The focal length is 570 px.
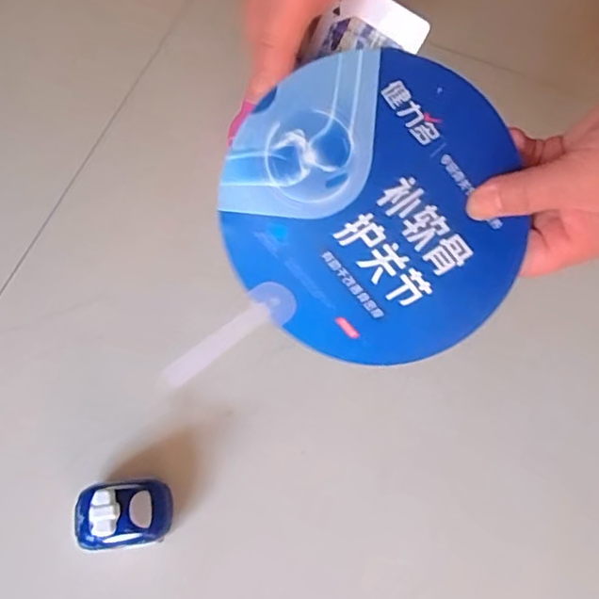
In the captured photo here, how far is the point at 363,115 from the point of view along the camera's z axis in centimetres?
29.8

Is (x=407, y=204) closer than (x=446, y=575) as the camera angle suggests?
Yes

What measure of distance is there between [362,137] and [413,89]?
37mm

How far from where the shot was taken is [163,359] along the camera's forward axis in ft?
1.934

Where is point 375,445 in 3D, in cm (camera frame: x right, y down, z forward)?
(7.4, 14.2, 55.5)

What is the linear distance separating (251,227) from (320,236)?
0.127 ft

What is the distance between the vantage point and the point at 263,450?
1.781 ft

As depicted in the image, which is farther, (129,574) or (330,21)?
(129,574)

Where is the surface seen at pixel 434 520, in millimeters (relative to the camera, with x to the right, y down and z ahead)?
(130, 212, 549)

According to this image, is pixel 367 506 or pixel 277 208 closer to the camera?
pixel 277 208

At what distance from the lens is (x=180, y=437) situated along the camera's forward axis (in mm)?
536

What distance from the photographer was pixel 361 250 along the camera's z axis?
1.036 feet

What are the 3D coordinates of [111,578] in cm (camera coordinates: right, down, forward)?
(-17.3, 25.6, 52.5)

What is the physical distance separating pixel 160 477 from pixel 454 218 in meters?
0.361

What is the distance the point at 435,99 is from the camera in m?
0.302

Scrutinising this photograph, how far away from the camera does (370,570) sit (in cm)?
52.4

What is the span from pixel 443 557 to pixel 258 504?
18.3 cm

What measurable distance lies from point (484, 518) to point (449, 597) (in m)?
0.083

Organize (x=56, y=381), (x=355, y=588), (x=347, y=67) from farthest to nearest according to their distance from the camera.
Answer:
(x=56, y=381) → (x=355, y=588) → (x=347, y=67)

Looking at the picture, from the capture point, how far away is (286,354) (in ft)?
1.841

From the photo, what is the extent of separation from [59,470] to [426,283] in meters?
0.413

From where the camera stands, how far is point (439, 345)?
332 millimetres

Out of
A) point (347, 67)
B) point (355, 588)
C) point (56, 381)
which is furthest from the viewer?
point (56, 381)
